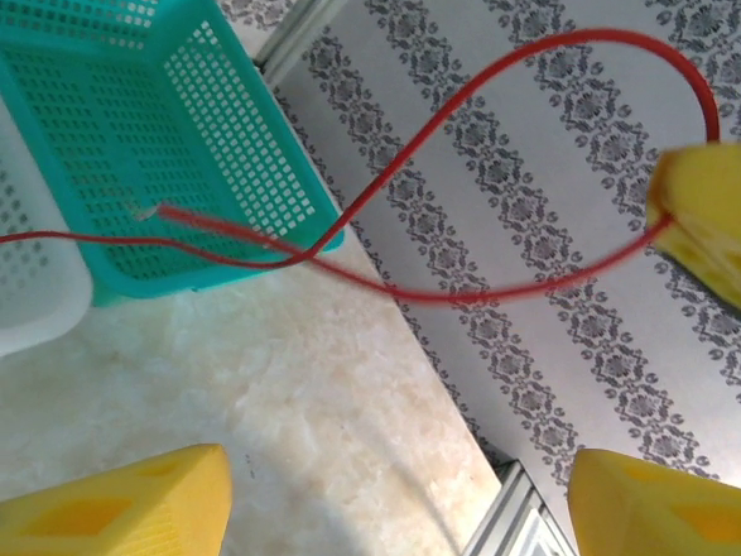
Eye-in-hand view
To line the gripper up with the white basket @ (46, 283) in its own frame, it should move 220 mm to the left and 58 mm down.
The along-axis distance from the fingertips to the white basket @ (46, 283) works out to 205 mm.
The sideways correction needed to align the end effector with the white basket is 220 mm to the left.
